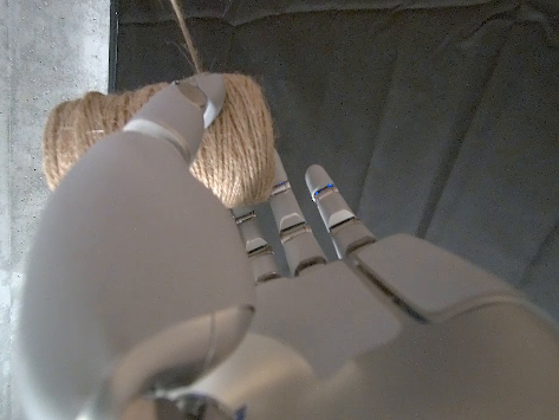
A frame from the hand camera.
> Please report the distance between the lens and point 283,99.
Close to 46.5 cm.
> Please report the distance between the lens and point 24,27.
Close to 51.5 cm.
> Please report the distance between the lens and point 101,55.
Close to 67.1 cm.
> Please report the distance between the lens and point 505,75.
Close to 35.8 cm.
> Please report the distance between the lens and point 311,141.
Close to 45.0 cm.
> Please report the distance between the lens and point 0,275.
Close to 58.7 cm.
